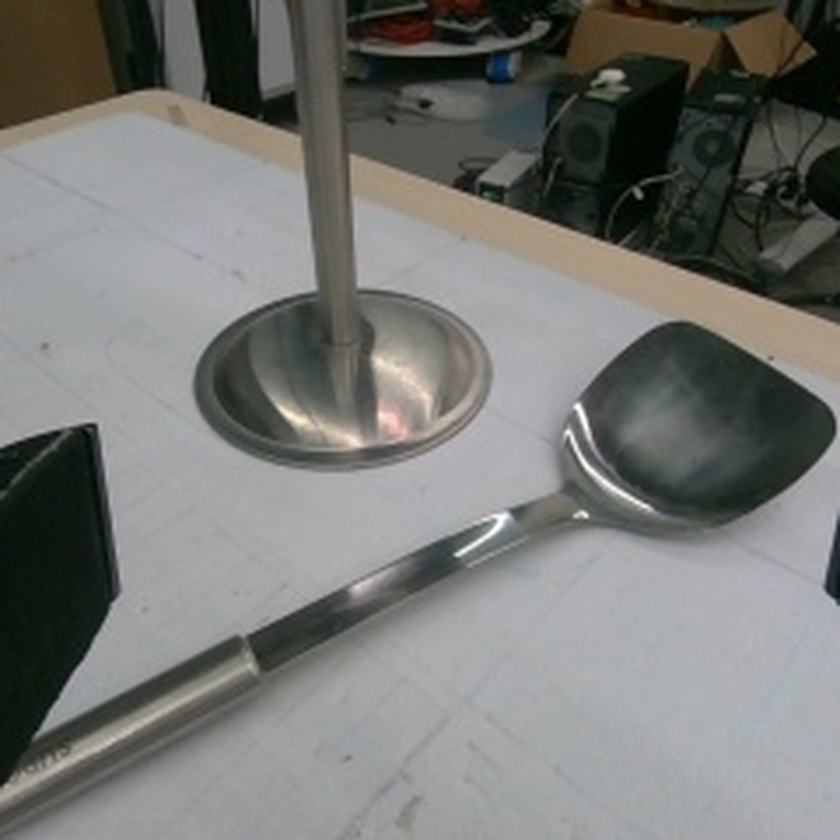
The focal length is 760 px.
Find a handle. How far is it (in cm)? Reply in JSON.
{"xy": [75, 754], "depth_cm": 22.1}
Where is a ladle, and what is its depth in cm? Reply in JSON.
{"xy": [694, 432], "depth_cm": 31.4}
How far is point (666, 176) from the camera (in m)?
1.661
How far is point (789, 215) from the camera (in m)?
1.923
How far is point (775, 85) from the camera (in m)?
2.506
